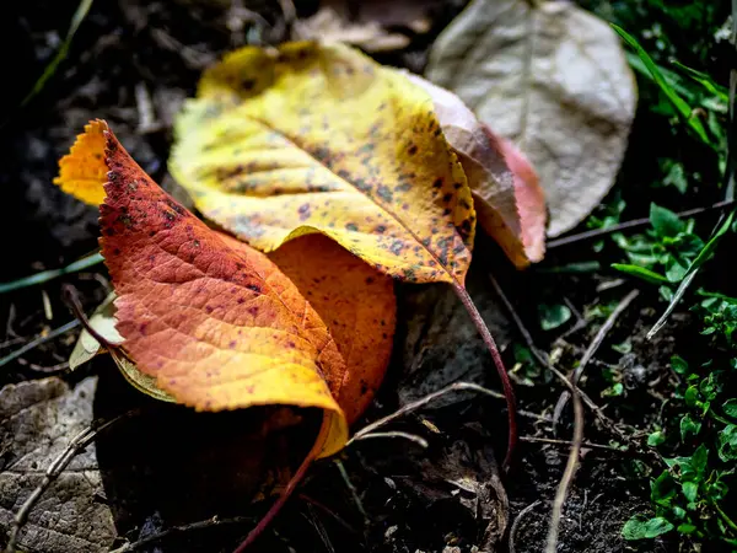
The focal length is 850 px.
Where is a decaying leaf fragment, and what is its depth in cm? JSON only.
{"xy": [209, 309], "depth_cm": 13.7}
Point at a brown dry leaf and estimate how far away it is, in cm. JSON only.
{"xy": [494, 177], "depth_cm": 15.6}
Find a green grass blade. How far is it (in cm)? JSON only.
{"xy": [693, 272], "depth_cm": 15.6}
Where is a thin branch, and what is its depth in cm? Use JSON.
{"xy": [570, 387], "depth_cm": 15.1}
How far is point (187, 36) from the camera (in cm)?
20.6
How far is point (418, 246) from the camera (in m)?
0.151
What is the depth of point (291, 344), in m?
0.139
